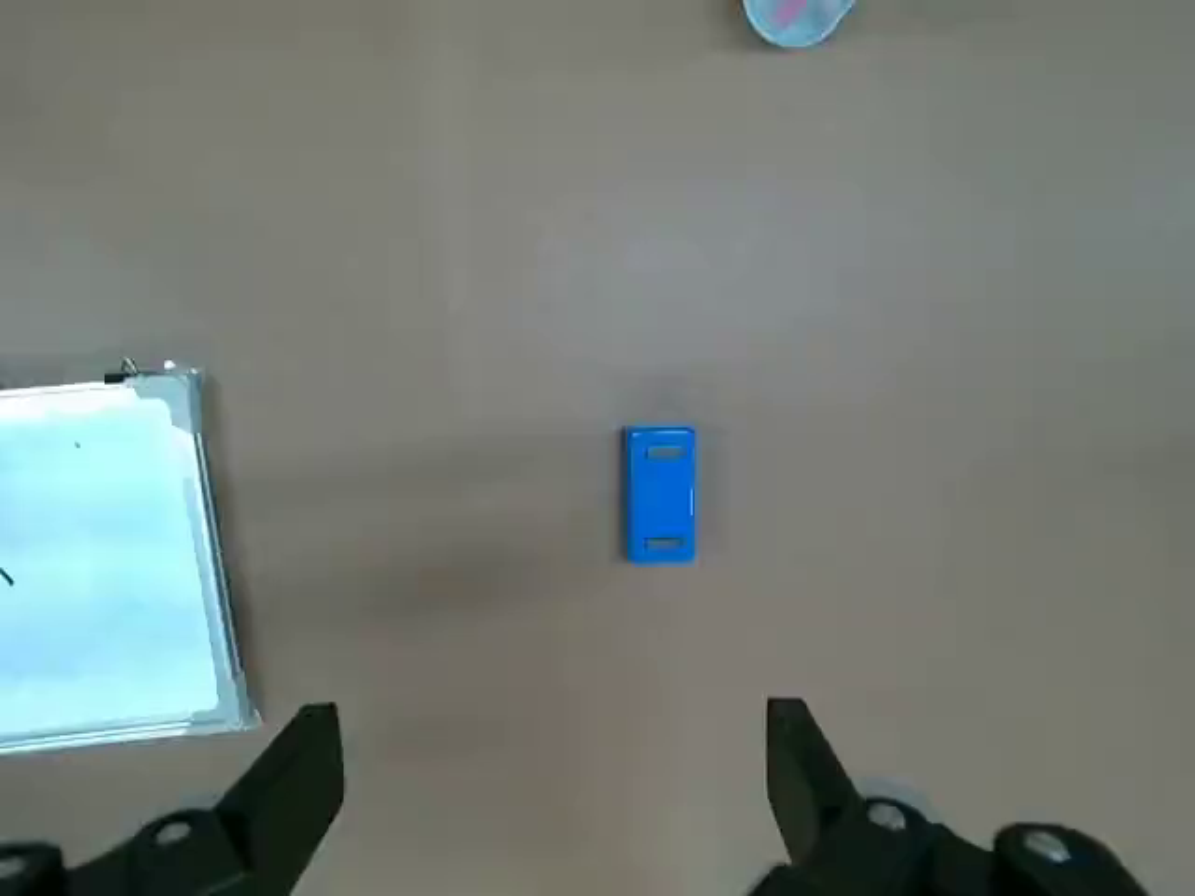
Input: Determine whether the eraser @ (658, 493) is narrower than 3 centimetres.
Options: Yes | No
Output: No
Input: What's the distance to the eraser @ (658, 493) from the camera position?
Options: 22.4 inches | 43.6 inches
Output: 22.4 inches
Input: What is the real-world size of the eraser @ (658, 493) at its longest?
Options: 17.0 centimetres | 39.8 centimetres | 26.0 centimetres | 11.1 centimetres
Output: 11.1 centimetres
